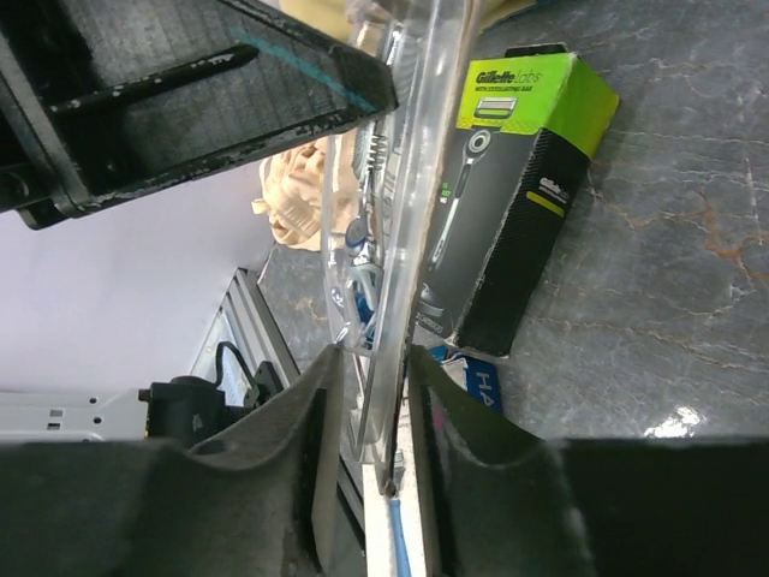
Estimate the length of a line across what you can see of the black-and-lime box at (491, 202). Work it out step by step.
True size ≈ 19.5 cm
Edges: (434, 332), (562, 44)
Apparent size = √((562 − 434)² + (332 − 44)²) = 315 px
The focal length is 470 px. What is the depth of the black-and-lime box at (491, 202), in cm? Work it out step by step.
Distance = focal length × true size ÷ apparent size = 470 × 19.5 ÷ 315 = 29.1 cm
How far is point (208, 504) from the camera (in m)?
0.041
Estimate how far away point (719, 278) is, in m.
0.228
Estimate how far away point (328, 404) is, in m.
0.101
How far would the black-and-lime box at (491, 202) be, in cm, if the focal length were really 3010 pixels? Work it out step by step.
Distance = focal length × true size ÷ apparent size = 3010 × 19.5 ÷ 315 = 186.3 cm
